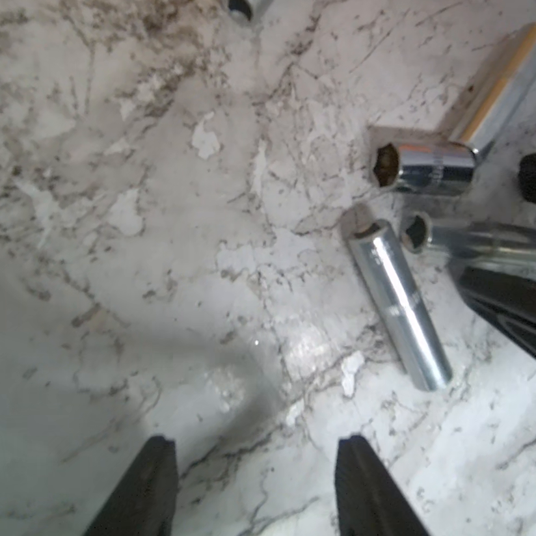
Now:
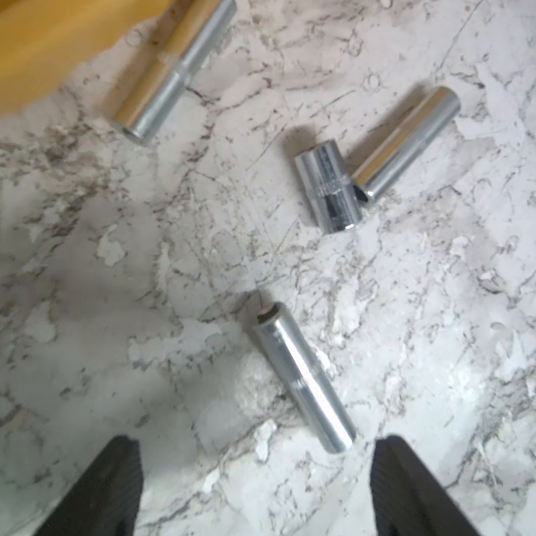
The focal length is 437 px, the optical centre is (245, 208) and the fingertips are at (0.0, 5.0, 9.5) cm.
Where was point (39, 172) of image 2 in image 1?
[135, 41]
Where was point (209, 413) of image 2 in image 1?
[297, 337]
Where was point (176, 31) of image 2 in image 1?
out of view
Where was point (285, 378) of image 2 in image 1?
[380, 304]
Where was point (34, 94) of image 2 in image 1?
out of view
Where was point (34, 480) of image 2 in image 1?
[109, 391]
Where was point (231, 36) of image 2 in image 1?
out of view
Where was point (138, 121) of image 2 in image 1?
out of view
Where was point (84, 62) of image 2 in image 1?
out of view
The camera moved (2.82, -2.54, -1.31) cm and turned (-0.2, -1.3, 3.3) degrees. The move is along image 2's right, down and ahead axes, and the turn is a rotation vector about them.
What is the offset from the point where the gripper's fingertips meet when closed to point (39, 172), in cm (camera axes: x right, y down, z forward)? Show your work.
Match in image 1: (135, 41)
Lens distortion: small
With the camera's turn undone = (135, 41) rotated by (0.2, 1.3, -3.3) degrees = (136, 47)
Disparity in y = 47 - 172 = -125 px
Pixels from centre = 47 - 208 = -161 px
Depth = (focal length · move down - pixels from centre · move ahead) / disparity = (437 · (-2.54) - (-161) · (-1.31)) / (-125) = (-1109.98 - 210.91) / (-125) = -1320.89 / (-125) = 10.6 cm
Right of the camera = (x - centre x) · depth / focal length = (39 - 245) · 10.6 / 437 = -5.0 cm
Down from the camera = (y - centre y) · depth / focal length = (172 - 208) · 10.6 / 437 = -0.9 cm
Offset = (right, down, depth) - fingertips = (-5.0, -0.9, 10.6) - (0.0, 5.0, 9.5) = (-5.0, -5.9, 1.1) cm
Is that point where the fingertips would close? no
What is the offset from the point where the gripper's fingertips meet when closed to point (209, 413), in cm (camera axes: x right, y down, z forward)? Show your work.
Match in image 1: (297, 337)
Lens distortion: small
With the camera's turn undone = (297, 337) rotated by (0.2, 1.3, -3.3) degrees = (314, 332)
Disparity in x = 314 - 209 = 105 px
Pixels from centre = 314 - 245 = 69 px
Depth = (focal length · move right - pixels from centre · move ahead) / disparity = (437 · 2.82 - 69 · (-1.31)) / 105 = (1232.34 - (-90.39)) / 105 = 1322.73 / 105 = 12.6 cm
Right of the camera ≈ -1.1 cm
Down from the camera ≈ 5.5 cm
Offset = (right, down, depth) - fingertips = (-1.1, 5.5, 12.6) - (0.0, 5.0, 9.5) = (-1.1, 0.5, 3.1) cm
Is that point where the fingertips would close? no
